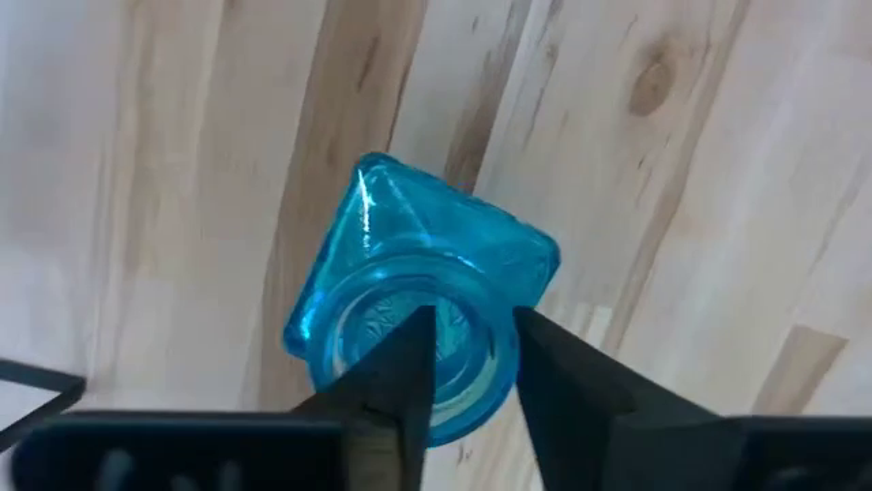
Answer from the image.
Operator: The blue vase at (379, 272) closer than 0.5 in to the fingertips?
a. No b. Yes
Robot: a
